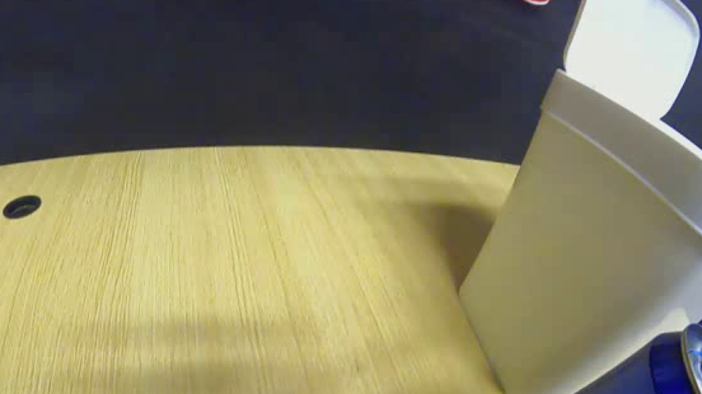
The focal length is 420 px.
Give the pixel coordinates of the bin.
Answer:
(600, 248)

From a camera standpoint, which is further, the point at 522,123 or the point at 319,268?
the point at 522,123

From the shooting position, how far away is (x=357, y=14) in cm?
44.0

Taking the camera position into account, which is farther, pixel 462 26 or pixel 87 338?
pixel 462 26

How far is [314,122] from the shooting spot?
0.527 meters

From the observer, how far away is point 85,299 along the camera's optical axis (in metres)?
0.252

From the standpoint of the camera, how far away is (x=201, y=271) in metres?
0.305

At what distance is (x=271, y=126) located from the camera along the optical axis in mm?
511

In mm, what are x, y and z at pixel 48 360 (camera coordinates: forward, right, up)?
(196, -202, -116)

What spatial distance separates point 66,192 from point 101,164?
0.236 ft

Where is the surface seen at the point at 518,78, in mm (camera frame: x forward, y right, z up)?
(555, 254, 213)

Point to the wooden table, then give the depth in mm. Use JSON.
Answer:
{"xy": [155, 337], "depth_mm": 239}

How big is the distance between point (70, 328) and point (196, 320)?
96 millimetres

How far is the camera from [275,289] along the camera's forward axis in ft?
1.001

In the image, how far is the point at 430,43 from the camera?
0.489m

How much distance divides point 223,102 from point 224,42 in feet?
0.287

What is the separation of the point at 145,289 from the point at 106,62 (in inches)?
11.96

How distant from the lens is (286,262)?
0.337 metres
